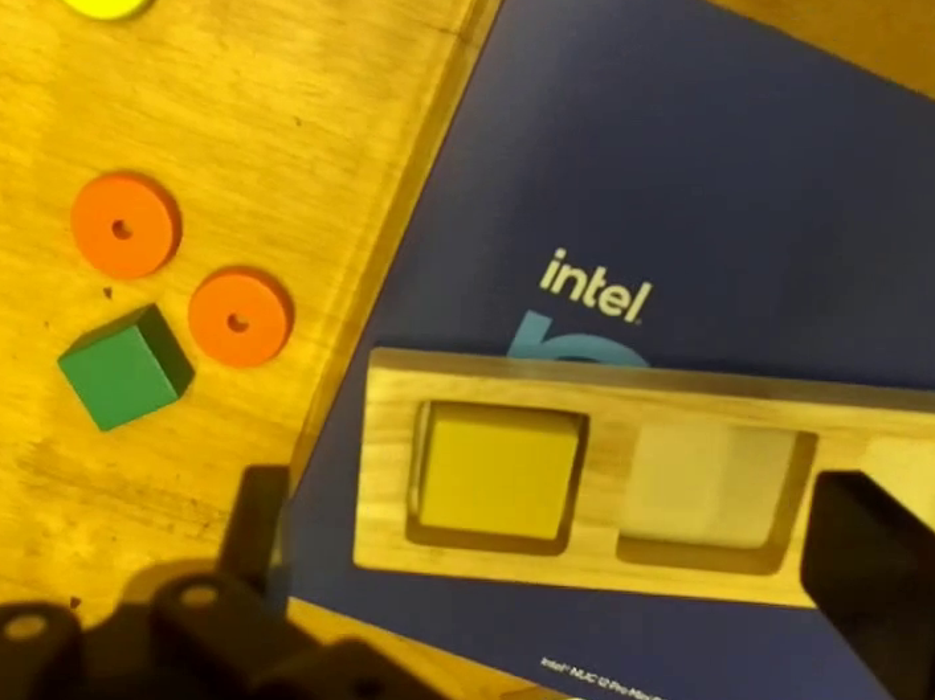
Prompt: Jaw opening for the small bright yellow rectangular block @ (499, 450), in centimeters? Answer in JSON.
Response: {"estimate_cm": 3.4}

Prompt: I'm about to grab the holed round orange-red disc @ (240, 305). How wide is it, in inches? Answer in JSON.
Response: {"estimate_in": 1.5}

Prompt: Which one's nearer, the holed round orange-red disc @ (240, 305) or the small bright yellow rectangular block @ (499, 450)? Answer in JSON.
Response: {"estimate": "small bright yellow rectangular block"}

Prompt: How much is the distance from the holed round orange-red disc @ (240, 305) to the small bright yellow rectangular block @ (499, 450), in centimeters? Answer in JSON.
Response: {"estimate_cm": 15.3}

